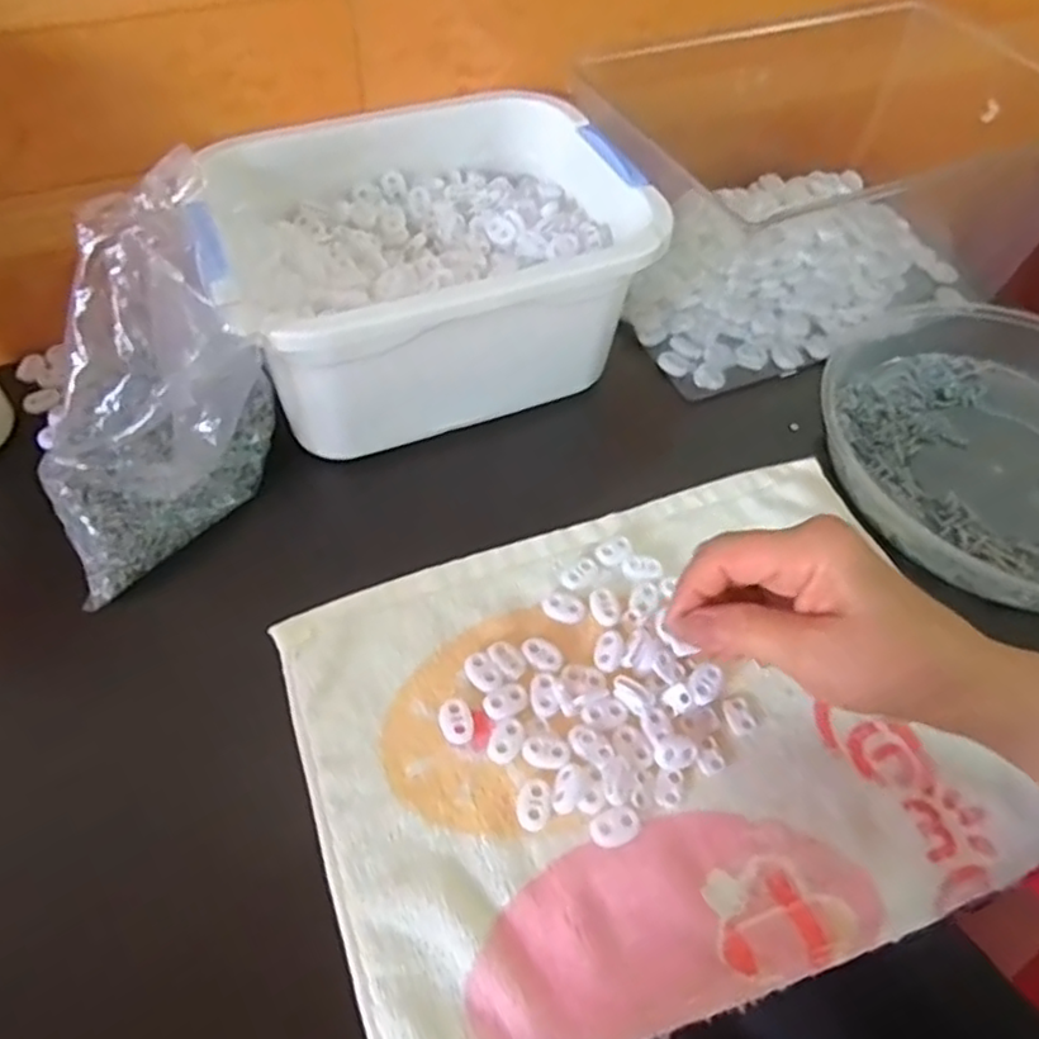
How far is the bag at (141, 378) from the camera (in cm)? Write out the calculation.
Opposite edges: (184, 148), (87, 608)
Actual size ≈ 24.3 cm
Size in pixels = √((184 − 87)² + (608 − 148)²) = 470 px
Focal length ≈ 780 px
Distance from the camera = focal length × actual size / size in pixels = 780 × 24.3 / 470 = 40.3 cm
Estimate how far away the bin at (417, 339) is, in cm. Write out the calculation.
Opposite edges: (245, 311), (659, 193)
Actual size ≈ 26.7 cm
Size in pixels = √((659 − 245)² + (311 − 193)²) = 430 px
Distance from the camera = focal length × actual size / size in pixels = 780 × 26.7 / 430 = 48.4 cm
